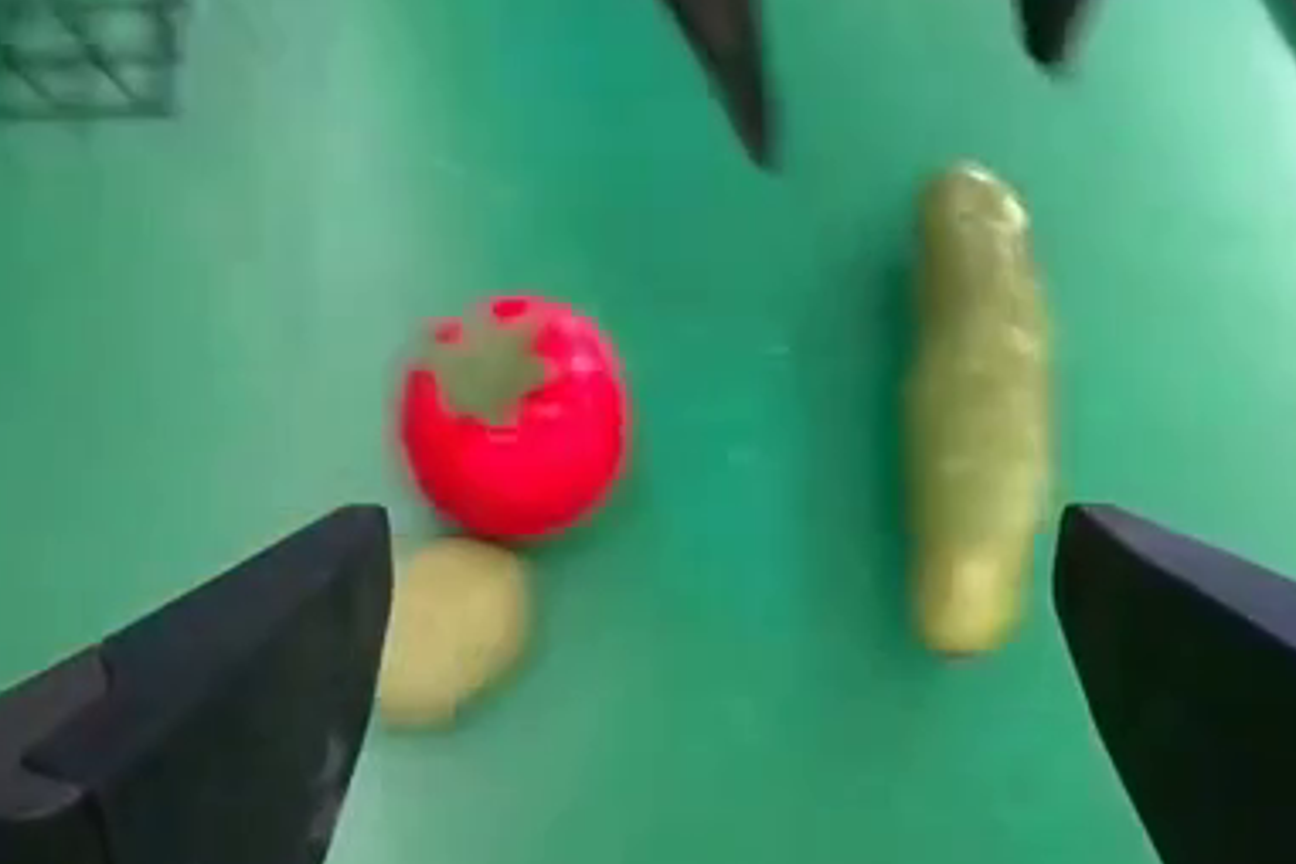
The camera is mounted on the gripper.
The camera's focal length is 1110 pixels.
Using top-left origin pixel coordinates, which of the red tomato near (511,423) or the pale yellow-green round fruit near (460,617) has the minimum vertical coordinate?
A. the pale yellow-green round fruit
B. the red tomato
B
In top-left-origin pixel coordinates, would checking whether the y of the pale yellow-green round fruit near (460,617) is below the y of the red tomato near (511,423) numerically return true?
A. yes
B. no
B
